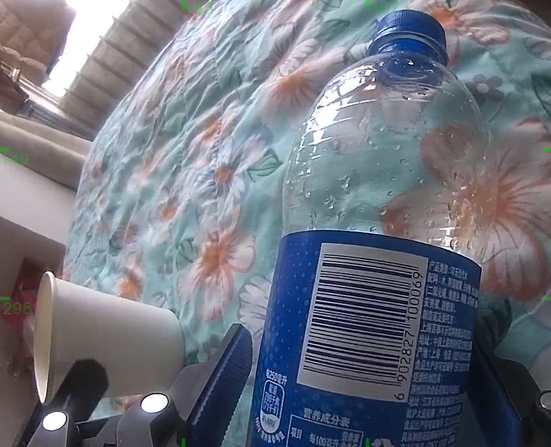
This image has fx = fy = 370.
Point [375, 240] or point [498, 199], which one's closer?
point [375, 240]

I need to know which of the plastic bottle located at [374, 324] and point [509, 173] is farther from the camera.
point [509, 173]

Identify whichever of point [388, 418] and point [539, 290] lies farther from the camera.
point [539, 290]

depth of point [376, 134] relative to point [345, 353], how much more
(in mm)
approximately 28 mm

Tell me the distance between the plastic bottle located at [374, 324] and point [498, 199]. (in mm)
approximately 94 mm

